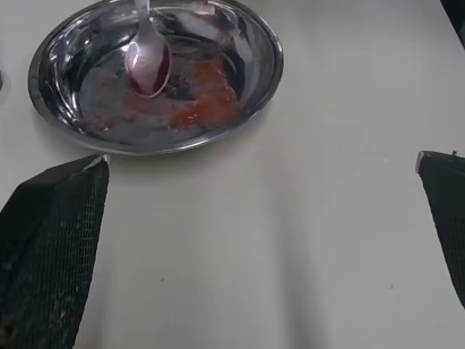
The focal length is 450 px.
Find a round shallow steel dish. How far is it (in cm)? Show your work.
Pixel: (82, 92)
Endpoints: (28, 89), (282, 55)
Span in pixels = sqrt((282 - 28)^2 + (89 - 55)^2) = 256 px
Actual span: about 13.9 cm
Depth = focal length * actual span / span in pixels = 450 * 13.9 / 256 = 24.4 cm
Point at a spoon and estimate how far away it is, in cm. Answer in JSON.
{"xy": [146, 52], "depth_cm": 27.8}
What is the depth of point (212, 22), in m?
0.287
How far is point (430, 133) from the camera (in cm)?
24.5
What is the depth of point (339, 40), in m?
0.299
